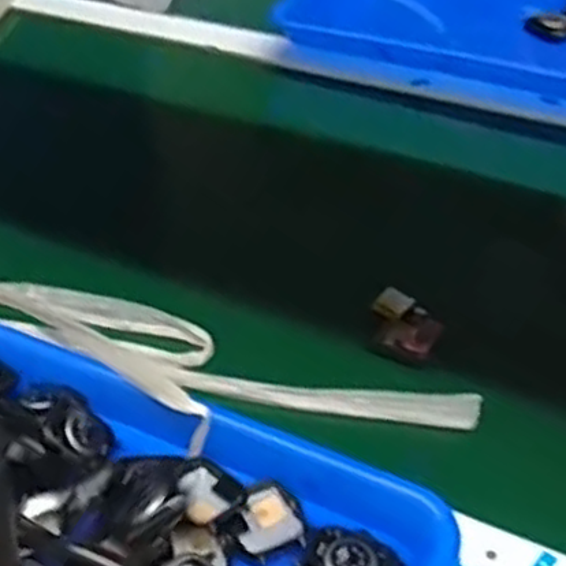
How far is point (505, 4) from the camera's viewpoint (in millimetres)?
915

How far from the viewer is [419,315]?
56.3 centimetres

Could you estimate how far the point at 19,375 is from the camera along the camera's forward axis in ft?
1.696

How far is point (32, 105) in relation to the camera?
38.05 inches

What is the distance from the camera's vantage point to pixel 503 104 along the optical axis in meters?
0.778

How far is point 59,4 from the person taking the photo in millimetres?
953

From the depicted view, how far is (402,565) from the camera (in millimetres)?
428

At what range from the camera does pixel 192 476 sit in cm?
46.4

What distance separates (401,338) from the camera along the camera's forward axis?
0.551 m

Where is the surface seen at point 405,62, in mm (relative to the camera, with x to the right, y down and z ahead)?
(101, -184, 807)
